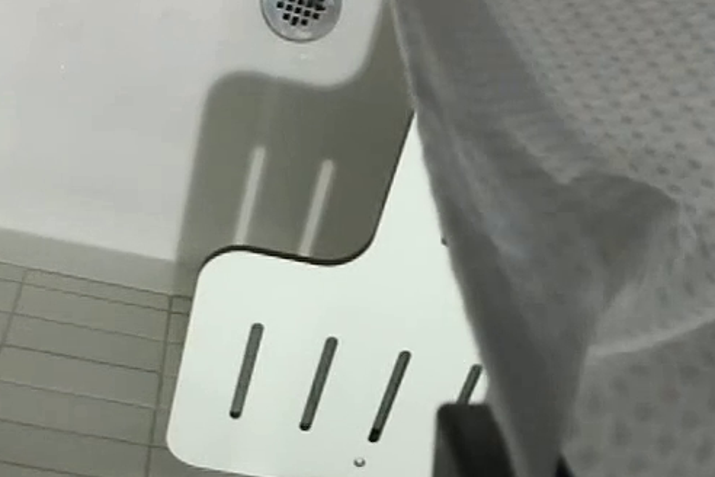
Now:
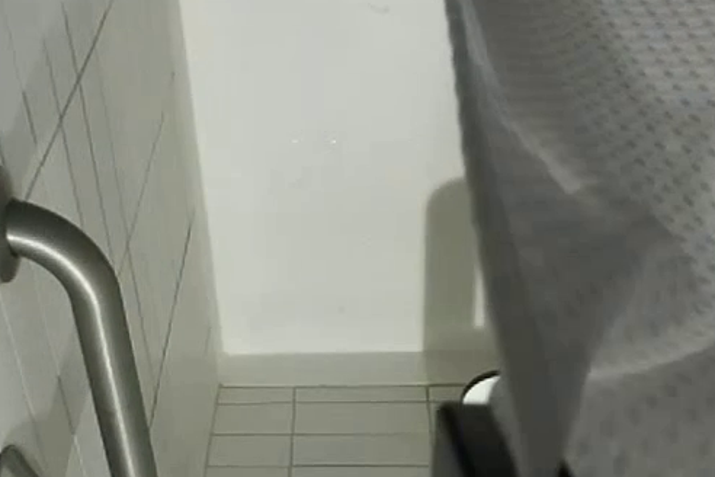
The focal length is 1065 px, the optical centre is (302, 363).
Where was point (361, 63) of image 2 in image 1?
out of view
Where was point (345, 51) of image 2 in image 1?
out of view
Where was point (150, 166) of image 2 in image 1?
out of view
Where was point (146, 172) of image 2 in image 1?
out of view
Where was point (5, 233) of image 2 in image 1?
out of view
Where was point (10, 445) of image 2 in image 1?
out of view
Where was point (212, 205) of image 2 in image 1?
out of view
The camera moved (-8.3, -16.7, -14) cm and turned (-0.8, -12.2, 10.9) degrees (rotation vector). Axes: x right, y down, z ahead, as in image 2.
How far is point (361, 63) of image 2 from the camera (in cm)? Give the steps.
In image 1: out of view, so can't triangulate
Depth by eye ≈ 159.3 cm
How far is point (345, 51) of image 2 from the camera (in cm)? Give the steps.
In image 1: out of view, so can't triangulate
Depth by eye ≈ 158.4 cm
